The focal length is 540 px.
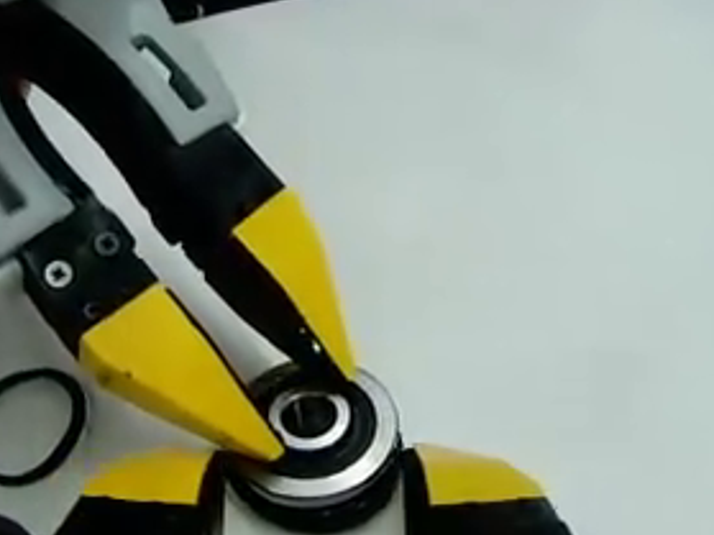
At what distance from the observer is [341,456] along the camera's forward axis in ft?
0.39

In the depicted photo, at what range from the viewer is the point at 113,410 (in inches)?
5.82

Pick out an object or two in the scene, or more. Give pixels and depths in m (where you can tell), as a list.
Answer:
- desk (679,234): 0.202 m
- loose ring (26,426)
- black rubber ring (333,513)

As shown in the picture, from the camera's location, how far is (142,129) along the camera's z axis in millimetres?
121

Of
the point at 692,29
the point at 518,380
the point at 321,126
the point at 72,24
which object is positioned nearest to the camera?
the point at 72,24

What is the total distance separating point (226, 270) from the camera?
130 mm

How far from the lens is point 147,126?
4.72 inches

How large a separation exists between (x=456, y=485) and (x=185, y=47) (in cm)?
12.1

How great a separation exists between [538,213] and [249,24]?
38.5cm

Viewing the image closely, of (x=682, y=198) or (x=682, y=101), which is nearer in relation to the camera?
(x=682, y=198)

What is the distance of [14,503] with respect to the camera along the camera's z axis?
0.393 ft

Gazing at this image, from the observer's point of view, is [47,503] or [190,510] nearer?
[190,510]

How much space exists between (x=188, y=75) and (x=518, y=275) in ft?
0.43

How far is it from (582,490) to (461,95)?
0.25m

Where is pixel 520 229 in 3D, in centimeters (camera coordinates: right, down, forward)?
(6.6, -1.4, 21.1)

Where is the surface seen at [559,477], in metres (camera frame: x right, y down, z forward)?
(0.054, 0.056, 0.129)

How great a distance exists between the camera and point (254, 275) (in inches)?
4.99

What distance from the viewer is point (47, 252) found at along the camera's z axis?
0.313 ft
